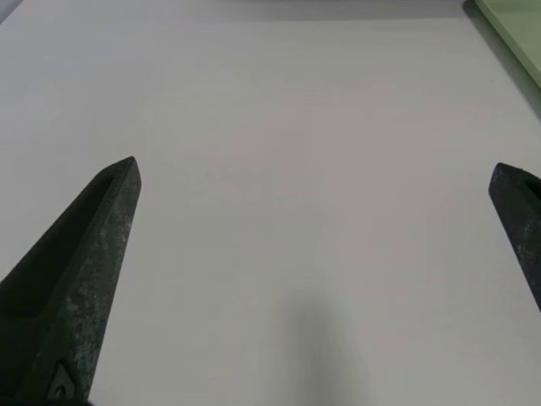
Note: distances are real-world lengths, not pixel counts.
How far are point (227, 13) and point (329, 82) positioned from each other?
5.85 inches

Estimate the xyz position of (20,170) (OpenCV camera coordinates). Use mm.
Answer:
(-146, -19, 276)

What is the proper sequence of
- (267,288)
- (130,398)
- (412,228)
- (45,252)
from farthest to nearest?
1. (412,228)
2. (267,288)
3. (130,398)
4. (45,252)

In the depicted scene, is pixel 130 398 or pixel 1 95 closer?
pixel 130 398

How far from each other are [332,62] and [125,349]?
0.826 ft

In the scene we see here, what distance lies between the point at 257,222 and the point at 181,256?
41 mm

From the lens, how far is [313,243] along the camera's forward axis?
0.228m

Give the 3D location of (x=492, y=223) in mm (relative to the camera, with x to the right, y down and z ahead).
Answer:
(110, 10, 232)

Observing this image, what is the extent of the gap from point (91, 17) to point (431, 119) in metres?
0.318

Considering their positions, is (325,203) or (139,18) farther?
(139,18)

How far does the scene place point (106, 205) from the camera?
0.098 meters

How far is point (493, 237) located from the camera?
22.6 centimetres

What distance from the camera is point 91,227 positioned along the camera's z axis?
9.2 cm

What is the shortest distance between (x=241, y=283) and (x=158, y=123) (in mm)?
139

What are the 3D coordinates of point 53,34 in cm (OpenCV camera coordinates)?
(-18.7, -14.6, 40.5)

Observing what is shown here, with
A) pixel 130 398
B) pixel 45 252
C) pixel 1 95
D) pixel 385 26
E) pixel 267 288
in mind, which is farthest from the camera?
pixel 385 26

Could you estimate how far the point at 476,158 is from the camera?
0.268m

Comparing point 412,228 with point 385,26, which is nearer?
point 412,228

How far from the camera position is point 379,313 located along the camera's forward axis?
0.200 metres

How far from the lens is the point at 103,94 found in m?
0.332

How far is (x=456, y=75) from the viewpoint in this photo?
332 mm

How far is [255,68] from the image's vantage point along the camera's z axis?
1.145 ft

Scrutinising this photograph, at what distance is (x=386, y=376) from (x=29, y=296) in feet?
0.468
